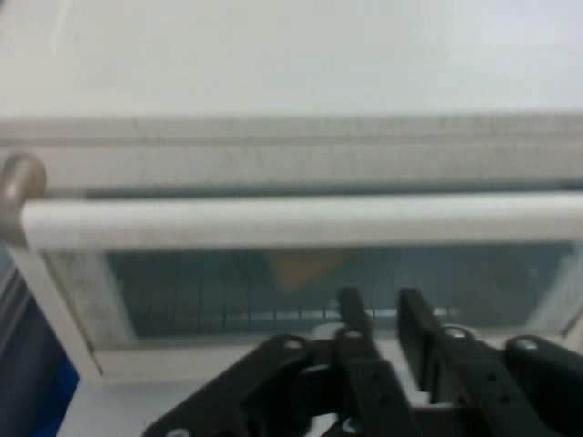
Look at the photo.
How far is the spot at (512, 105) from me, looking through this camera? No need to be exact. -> 0.30 meters, roughly.
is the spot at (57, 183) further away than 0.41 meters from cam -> No
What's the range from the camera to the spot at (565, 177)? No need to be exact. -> Estimated at 0.33 meters.
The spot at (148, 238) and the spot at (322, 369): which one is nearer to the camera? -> Going with the spot at (322, 369).
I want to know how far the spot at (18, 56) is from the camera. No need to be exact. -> It's about 0.31 meters away.
